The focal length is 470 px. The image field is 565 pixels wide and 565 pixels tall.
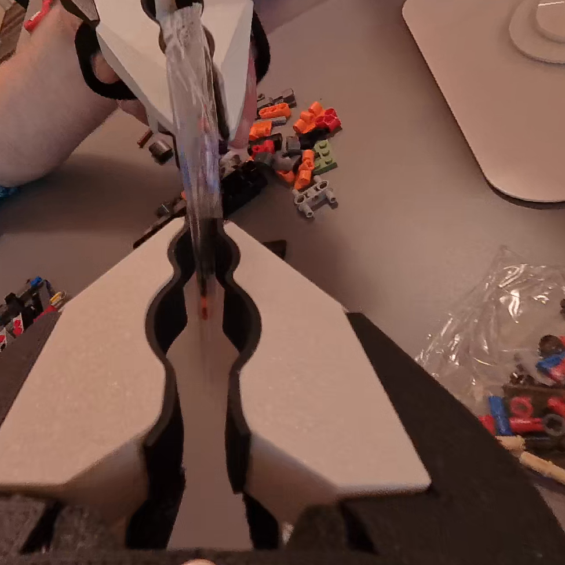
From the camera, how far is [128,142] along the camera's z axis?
42.7 cm

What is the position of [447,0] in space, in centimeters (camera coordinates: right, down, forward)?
(10.9, -19.6, 34.2)

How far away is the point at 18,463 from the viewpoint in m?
0.06

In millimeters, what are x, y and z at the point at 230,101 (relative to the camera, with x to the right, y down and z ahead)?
(-21, -67, 170)

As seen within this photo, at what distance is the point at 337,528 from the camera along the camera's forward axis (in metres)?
0.06

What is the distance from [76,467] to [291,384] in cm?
3.6

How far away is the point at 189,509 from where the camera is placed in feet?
0.74

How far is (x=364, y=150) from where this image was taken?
0.30m

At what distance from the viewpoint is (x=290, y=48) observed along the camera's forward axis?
39.7cm

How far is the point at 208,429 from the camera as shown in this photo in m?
0.24

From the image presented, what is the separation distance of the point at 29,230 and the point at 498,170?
1.276 feet

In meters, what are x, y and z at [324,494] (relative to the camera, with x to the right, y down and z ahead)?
(0.005, 0.029, 0.067)

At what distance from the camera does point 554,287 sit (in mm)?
221

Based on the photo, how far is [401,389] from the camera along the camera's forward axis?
0.08 meters
